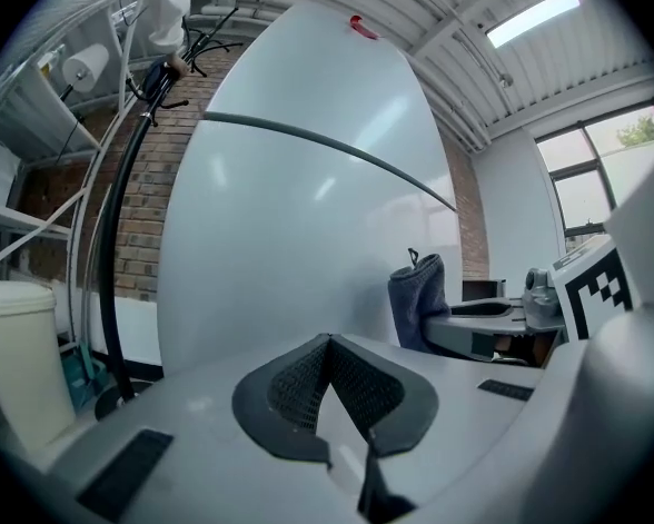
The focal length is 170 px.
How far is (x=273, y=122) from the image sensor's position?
152mm

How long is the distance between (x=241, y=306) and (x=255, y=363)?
5.6 cm

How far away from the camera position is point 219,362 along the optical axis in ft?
0.410

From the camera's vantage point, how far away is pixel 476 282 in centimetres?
112.7

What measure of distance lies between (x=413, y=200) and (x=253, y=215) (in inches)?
9.47

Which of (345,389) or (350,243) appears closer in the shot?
(345,389)

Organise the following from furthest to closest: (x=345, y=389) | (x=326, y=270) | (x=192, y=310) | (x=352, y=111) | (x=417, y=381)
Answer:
(x=352, y=111)
(x=326, y=270)
(x=192, y=310)
(x=345, y=389)
(x=417, y=381)

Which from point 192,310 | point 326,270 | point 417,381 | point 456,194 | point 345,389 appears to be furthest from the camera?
point 456,194

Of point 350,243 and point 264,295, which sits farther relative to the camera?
point 350,243

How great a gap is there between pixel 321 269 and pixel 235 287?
0.276 ft

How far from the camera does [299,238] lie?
0.533ft

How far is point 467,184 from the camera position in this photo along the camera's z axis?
181.6cm

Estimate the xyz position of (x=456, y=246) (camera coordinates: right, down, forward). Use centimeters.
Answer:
(29.4, -3.3, 32.7)

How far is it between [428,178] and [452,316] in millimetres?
272

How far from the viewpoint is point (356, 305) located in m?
0.189

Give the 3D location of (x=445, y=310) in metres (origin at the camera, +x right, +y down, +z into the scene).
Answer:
(0.122, 0.052, 0.152)

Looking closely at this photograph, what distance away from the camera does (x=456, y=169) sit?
1.689 metres

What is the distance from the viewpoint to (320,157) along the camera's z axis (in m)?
0.176

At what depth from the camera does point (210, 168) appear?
0.128 metres

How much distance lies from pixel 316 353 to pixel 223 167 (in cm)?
17.6

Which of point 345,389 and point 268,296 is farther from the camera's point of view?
point 268,296

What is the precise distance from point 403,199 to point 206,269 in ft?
0.871

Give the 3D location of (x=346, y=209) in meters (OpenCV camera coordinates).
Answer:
(0.023, -0.060, 0.188)
